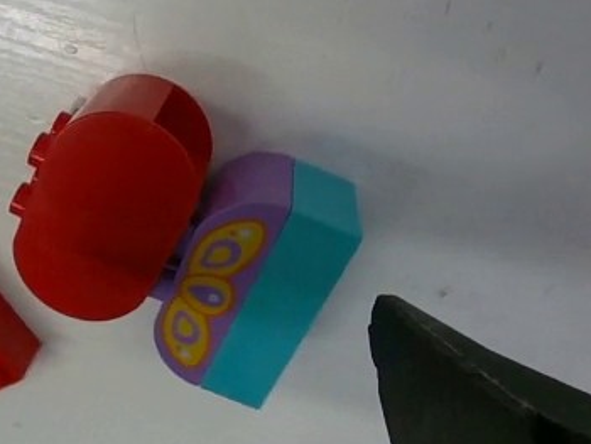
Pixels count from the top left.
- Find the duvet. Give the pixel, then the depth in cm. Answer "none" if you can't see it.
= none
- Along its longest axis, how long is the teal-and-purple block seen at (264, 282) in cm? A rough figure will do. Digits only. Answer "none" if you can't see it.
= 7
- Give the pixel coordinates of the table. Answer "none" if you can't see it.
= (492, 27)
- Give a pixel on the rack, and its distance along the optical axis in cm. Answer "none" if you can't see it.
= none
